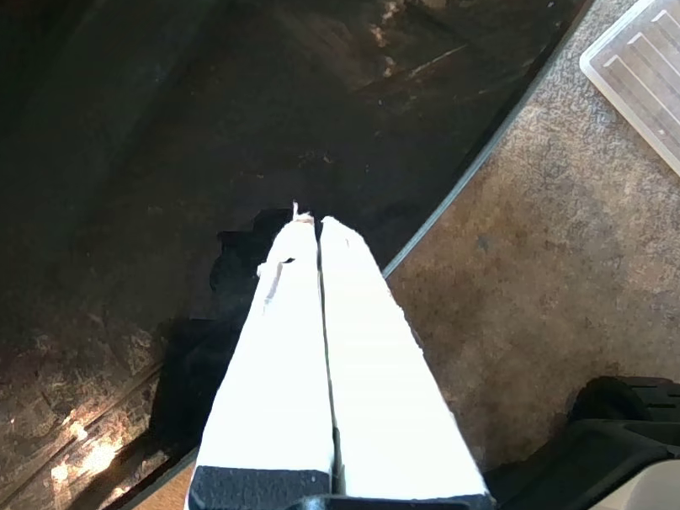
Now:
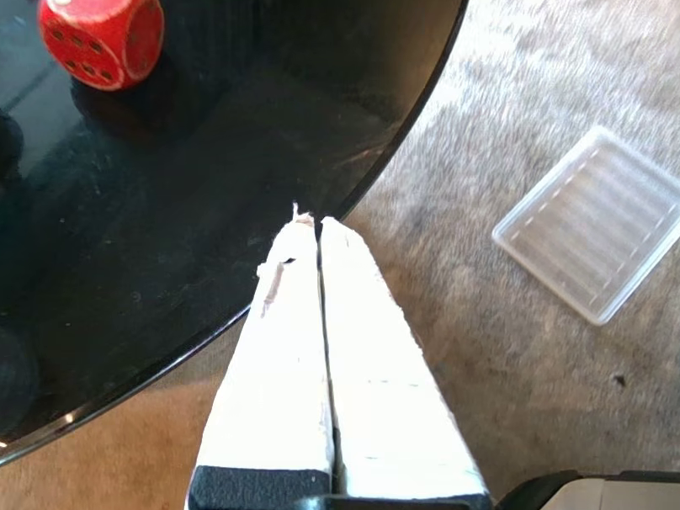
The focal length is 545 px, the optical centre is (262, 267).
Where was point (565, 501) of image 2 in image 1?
[646, 480]
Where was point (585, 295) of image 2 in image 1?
out of view
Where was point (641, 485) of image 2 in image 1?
out of view
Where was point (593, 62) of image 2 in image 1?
out of view
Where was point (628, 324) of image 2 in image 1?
out of view
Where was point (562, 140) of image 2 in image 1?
out of view
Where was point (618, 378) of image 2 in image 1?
out of view
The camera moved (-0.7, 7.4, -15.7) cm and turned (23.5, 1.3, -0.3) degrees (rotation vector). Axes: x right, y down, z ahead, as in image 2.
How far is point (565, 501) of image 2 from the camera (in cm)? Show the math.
In image 1: (646, 480)
Lens distortion: small
Without the rotation = (646, 480) rotated by (-23.5, -1.3, 0.3) degrees = (740, 804)
Parallax in y = 804 - 501 = 303 px
Pixels from centre = 804 - 267 = 537 px
Depth = (focal length × move down - pixels from centre × move ahead) / parallax = (545 × 7.4 - 537 × (-15.7)) / 303 = (4033 - (-8430.9)) / 303 = 12463.9 / 303 = 41.1 cm
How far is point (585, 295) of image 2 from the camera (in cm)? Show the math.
In image 1: out of view, so can't triangulate
Depth by eye ≈ 73.1 cm
